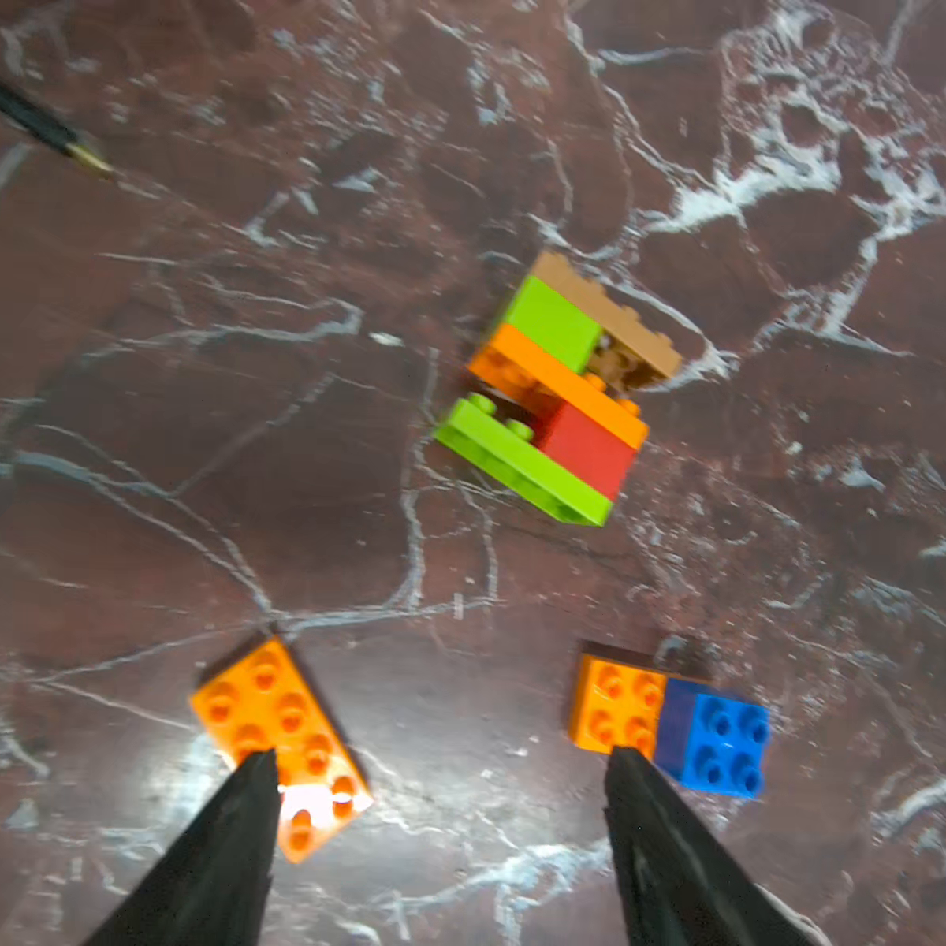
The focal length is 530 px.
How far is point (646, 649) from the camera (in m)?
0.22
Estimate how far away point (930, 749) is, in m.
0.26
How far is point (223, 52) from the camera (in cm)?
19.2
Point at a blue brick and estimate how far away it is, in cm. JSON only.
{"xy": [713, 731], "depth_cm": 19.1}
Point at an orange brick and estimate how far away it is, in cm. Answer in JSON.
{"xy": [255, 707], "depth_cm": 17.6}
